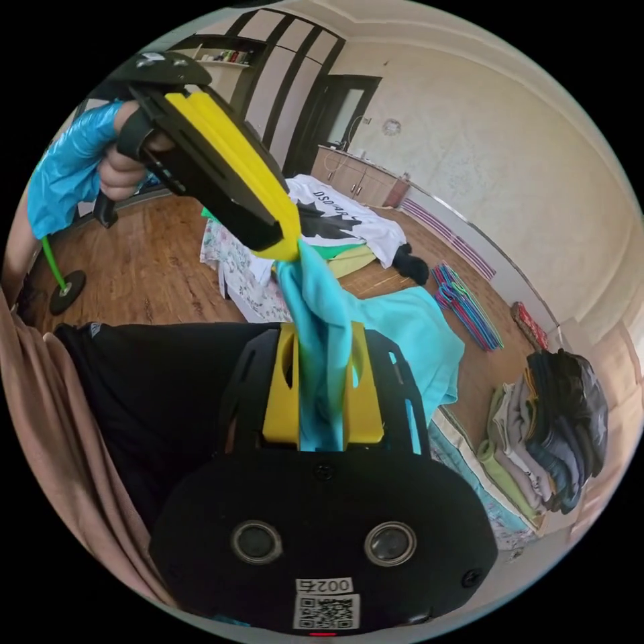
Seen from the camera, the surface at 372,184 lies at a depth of 1.8 m.
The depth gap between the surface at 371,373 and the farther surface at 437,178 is 1.5 m.
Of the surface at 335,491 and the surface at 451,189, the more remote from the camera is the surface at 451,189.
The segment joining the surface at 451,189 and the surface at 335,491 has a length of 2.7 m.
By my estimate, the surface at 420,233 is 1.6 m from the camera.
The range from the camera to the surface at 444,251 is 1.6 m.
